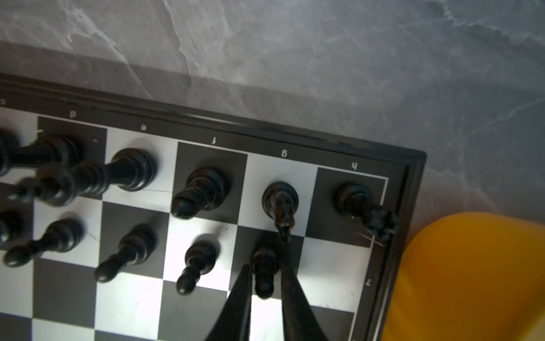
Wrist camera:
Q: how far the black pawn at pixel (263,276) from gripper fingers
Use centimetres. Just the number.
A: 1.1
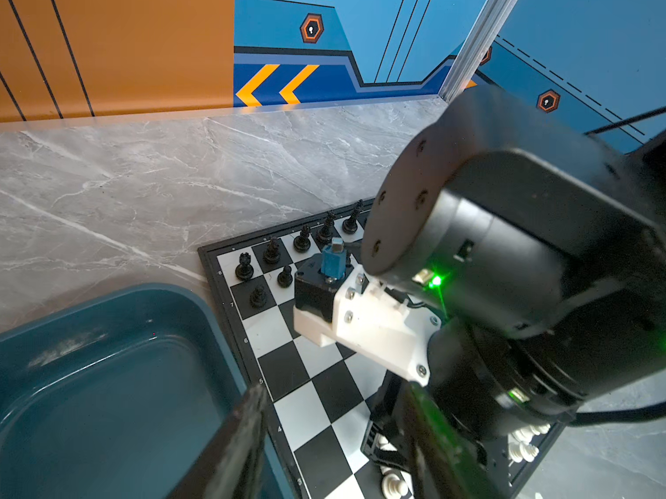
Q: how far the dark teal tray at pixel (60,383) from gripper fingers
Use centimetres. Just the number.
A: 25.2
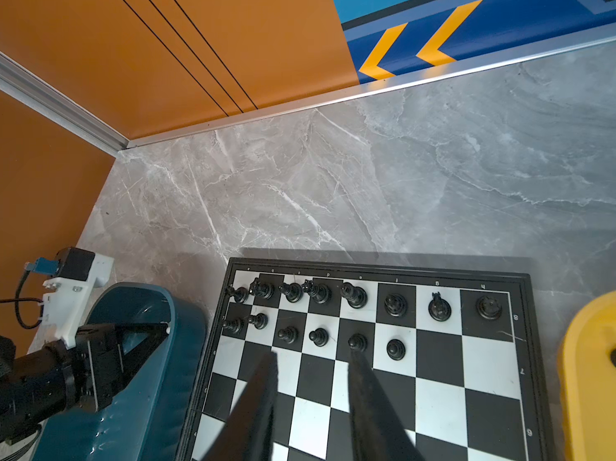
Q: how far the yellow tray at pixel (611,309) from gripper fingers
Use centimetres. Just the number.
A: 20.9
